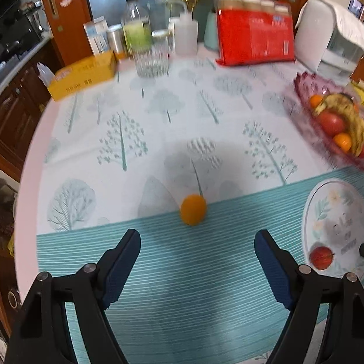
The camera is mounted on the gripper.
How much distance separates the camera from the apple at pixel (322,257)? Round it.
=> 18 cm
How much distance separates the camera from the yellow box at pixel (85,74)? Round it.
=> 31 cm
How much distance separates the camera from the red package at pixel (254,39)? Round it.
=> 32 cm
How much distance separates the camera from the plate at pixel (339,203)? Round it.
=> 24 cm
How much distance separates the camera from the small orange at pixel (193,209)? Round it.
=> 20 cm
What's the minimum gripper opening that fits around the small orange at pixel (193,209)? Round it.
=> 3 cm
